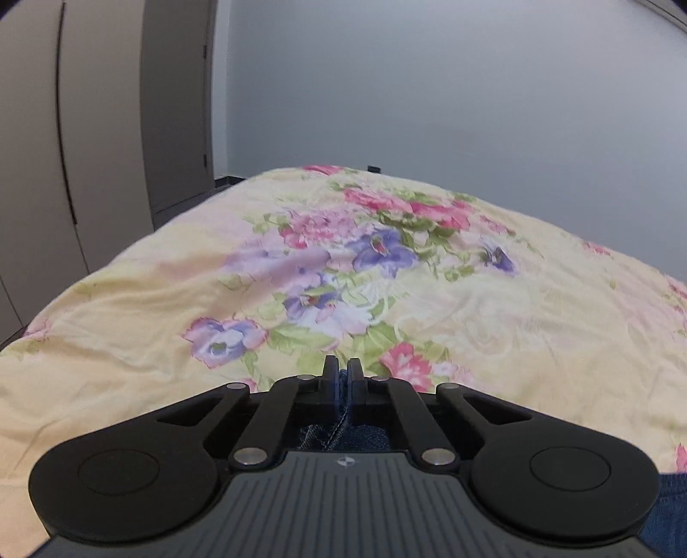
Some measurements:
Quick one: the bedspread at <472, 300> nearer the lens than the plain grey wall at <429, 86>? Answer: Yes.
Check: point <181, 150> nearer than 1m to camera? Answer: No.
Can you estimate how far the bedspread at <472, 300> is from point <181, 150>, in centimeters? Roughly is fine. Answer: 228cm.
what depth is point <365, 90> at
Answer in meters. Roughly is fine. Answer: 1.62m.
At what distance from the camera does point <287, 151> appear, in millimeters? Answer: 2066mm.
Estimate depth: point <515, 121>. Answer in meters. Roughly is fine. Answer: 1.31m.
